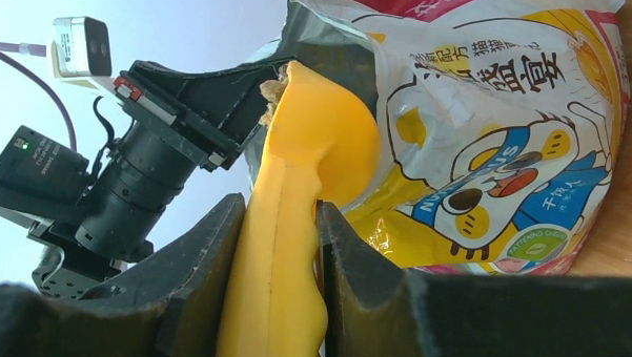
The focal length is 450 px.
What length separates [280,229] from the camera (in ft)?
0.38

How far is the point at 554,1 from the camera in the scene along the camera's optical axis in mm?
312

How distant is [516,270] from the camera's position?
31.1 cm

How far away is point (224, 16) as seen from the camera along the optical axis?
80.6 cm

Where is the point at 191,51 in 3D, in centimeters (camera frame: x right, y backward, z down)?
(-22.8, -80.5, -23.2)

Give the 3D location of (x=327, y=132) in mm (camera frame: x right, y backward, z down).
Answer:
(4, -175, -18)

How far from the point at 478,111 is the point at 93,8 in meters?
0.78

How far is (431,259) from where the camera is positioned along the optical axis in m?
0.29

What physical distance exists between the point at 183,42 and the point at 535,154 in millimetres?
702

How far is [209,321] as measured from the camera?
0.09 m

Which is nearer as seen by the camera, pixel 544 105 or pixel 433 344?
pixel 433 344

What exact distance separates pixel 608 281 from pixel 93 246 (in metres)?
0.36

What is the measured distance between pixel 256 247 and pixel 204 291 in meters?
0.03

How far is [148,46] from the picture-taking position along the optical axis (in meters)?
0.80

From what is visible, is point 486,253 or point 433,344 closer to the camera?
point 433,344

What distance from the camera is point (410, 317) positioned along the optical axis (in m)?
0.04

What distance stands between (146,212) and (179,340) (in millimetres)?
297

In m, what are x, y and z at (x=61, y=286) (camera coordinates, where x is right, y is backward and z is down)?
(-0.202, -0.354, 0.085)

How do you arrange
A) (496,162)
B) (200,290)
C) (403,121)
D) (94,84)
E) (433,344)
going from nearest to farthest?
(433,344) < (200,290) < (403,121) < (496,162) < (94,84)

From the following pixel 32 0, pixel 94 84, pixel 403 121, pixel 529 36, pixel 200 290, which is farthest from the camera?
pixel 32 0

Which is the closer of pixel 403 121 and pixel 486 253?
pixel 403 121

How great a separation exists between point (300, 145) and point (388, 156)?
0.07 m

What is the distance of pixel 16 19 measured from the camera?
2.480 ft
